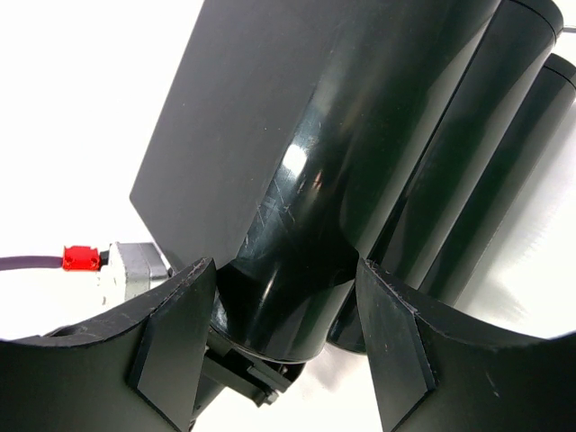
How far into the scene is the spot at <199, 292>, counting from the camera? Answer in a sentence.
Answer: From the lens, the spot at <199, 292> is about 120 millimetres away.
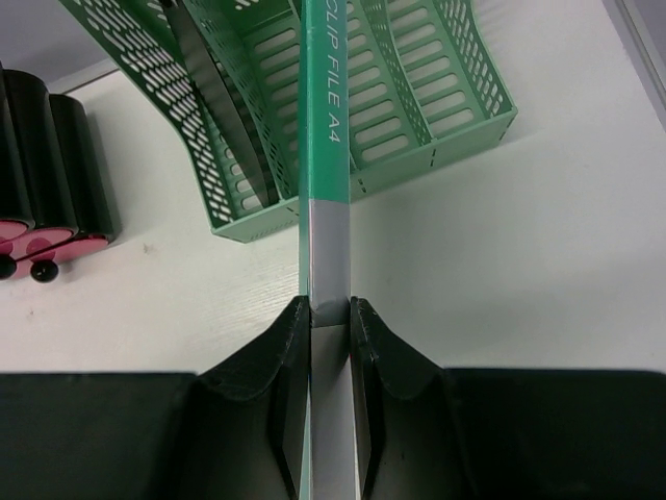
How far into the scene is the spot at <244, 26>, counting from the camera? Answer in a sentence.
Answer: From the lens, the spot at <244, 26> is about 509 millimetres away.
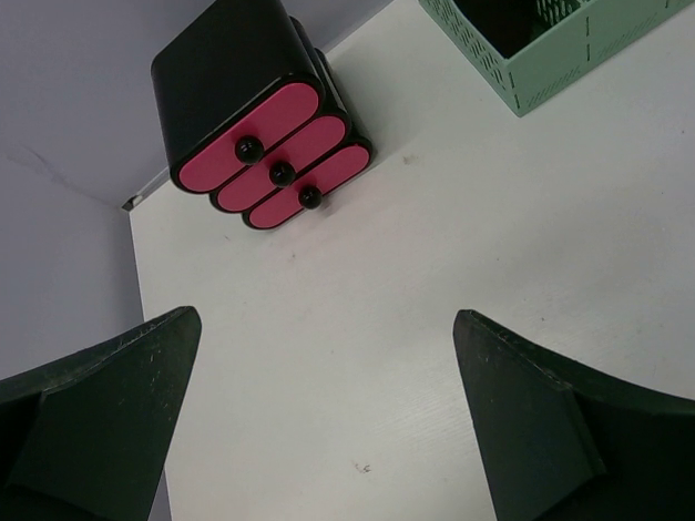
How far into the scene is the spot at <32, 340>, counting from the camera? Answer in a sentence.
Answer: From the lens, the spot at <32, 340> is about 545 millimetres away.
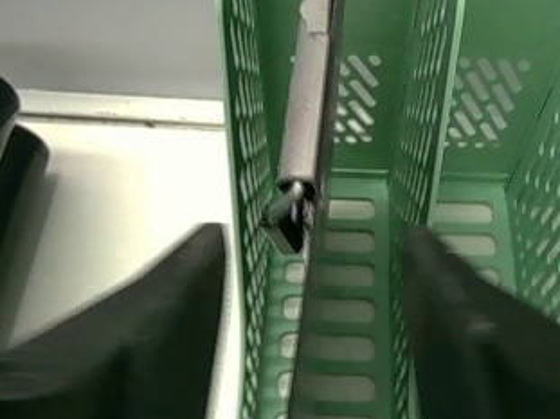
How far into the scene is the spot at <49, 358>, counting from the camera? Answer in a sentence.
Answer: From the lens, the spot at <49, 358> is about 77 millimetres away.
